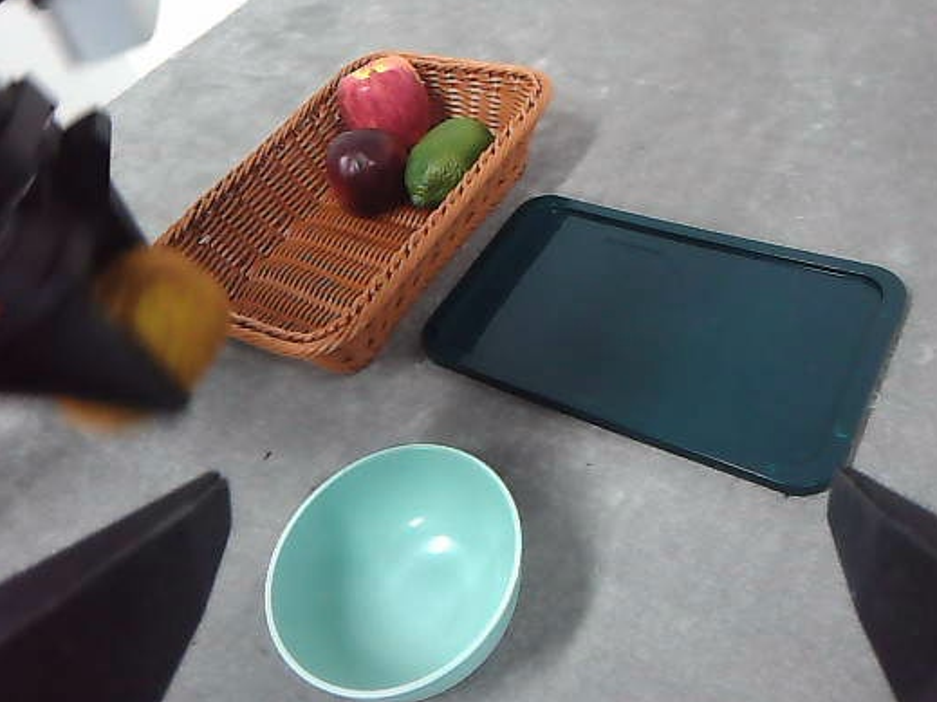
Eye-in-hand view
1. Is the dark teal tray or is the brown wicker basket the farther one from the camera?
the brown wicker basket
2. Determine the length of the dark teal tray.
10.4 inches
